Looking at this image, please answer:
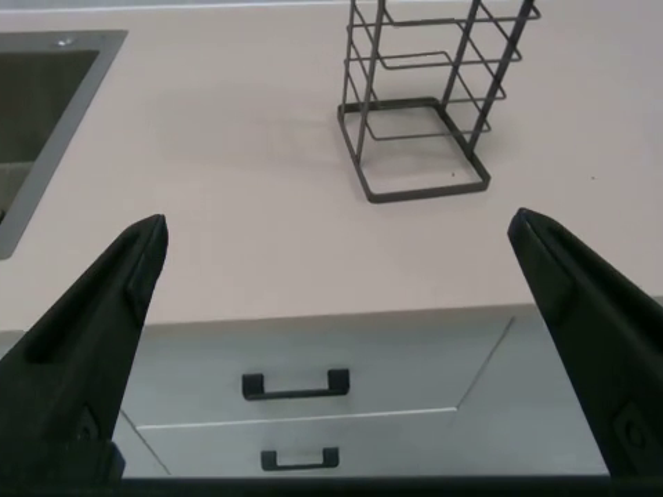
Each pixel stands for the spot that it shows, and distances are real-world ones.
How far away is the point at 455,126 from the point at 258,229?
0.240 meters

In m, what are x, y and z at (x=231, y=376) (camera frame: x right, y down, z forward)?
(-0.087, 0.110, 0.384)

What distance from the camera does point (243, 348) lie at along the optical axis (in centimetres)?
34.9

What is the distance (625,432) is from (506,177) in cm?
38.1

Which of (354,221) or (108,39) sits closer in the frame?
(354,221)

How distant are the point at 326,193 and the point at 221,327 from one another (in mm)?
157

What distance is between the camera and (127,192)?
1.291ft

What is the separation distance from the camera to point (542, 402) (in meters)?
0.520

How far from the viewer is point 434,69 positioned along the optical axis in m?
0.590

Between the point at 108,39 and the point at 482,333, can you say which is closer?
the point at 482,333

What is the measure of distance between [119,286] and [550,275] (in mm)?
98

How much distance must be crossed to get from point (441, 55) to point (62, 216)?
51.0cm

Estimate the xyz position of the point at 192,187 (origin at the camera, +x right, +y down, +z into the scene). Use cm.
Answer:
(-12.6, -5.6, 40.3)

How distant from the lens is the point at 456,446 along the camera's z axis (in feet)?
2.003

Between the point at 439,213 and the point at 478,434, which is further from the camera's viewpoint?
the point at 478,434

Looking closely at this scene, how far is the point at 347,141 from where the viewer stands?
0.449 metres

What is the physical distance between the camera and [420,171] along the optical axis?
426 mm

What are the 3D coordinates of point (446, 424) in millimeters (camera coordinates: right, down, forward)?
(136, 208, 536)

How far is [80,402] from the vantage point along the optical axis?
75mm

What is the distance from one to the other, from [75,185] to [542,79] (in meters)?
0.557

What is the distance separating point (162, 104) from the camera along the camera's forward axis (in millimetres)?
502
